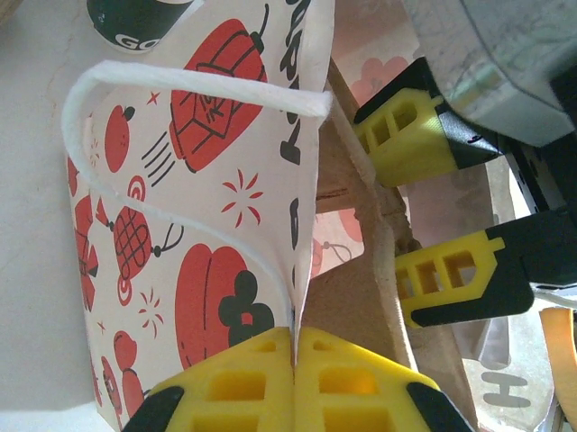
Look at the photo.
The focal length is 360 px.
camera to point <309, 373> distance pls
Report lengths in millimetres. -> about 68 mm
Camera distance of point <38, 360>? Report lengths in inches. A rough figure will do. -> about 10 in
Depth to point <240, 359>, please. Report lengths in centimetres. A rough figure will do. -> about 7 cm
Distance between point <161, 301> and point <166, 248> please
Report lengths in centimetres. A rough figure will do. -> about 3 cm
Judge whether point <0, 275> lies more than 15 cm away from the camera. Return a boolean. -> true
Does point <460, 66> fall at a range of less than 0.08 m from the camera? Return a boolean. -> true
